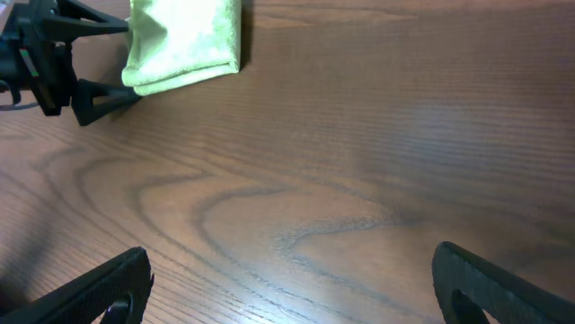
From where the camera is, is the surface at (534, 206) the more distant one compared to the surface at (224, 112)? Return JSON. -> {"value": false}
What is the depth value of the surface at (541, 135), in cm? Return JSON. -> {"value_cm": 19.6}
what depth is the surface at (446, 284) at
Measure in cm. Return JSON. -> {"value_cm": 8.3}
